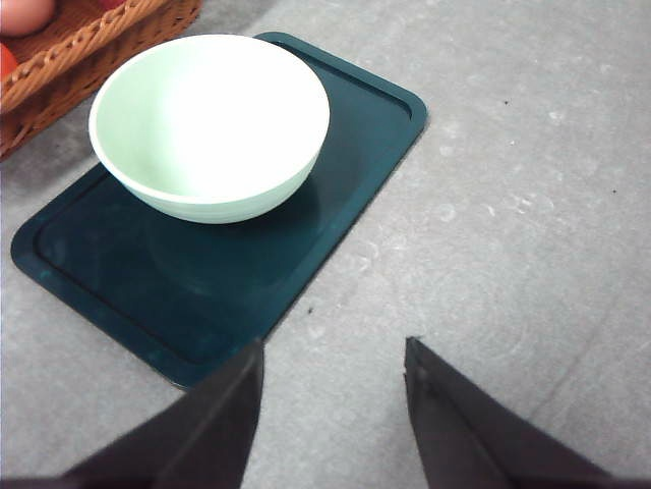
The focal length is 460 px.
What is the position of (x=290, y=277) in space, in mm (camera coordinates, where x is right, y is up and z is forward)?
(-26, -20, 274)

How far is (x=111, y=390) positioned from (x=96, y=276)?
0.07 m

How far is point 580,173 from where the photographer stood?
340 mm

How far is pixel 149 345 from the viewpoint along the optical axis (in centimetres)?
24.7

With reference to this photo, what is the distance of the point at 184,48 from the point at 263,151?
78 mm

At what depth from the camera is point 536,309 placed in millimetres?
282

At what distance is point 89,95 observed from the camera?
34.0 cm

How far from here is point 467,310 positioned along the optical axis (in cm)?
27.9

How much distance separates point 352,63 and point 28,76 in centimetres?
23.1

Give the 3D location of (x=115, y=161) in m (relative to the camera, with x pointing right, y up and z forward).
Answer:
(-0.119, 0.045, 0.252)

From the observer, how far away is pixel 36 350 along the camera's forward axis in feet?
0.82

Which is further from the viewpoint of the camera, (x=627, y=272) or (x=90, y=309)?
(x=627, y=272)

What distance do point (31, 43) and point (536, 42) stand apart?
426mm

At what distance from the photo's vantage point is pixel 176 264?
278 mm

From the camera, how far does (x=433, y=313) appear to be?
10.90 inches

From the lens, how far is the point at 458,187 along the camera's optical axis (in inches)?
12.84

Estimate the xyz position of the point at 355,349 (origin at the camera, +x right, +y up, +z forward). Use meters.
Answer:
(0.012, -0.061, 0.262)

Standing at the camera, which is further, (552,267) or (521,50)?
(521,50)

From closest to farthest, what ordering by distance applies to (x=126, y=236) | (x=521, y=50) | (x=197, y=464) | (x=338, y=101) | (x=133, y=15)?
1. (x=197, y=464)
2. (x=126, y=236)
3. (x=133, y=15)
4. (x=338, y=101)
5. (x=521, y=50)

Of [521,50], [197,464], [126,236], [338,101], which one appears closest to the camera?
[197,464]

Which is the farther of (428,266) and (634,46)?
(634,46)

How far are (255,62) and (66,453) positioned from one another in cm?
24.3

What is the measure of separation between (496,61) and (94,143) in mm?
324
